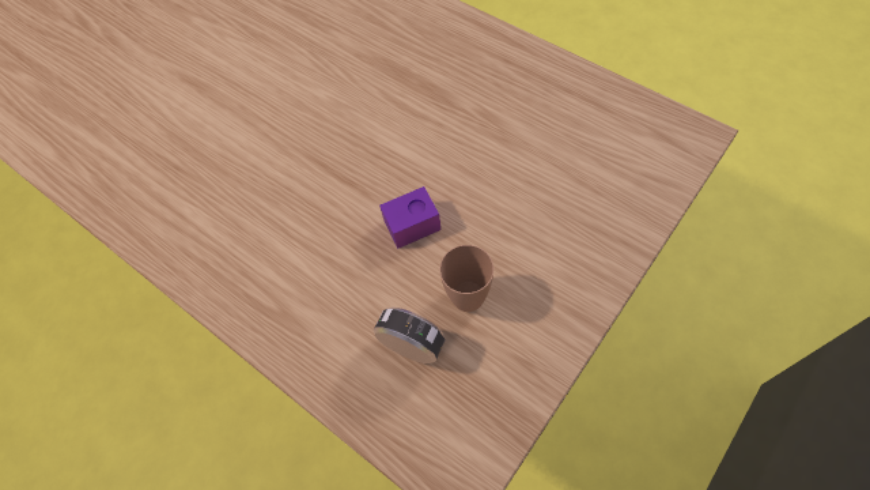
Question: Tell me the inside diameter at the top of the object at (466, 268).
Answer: 63 millimetres.

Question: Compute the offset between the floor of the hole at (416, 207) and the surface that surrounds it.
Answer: 5 millimetres.

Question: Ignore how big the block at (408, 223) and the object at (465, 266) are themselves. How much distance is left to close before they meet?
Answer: 79 millimetres.

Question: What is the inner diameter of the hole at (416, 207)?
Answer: 25 millimetres.

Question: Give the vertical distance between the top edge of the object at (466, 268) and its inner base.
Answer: 85 millimetres.

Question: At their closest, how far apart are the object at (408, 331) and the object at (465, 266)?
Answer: 42 millimetres.

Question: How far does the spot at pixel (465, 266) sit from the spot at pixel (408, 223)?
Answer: 98 millimetres.

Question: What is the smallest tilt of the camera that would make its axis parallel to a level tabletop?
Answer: 62 deg.

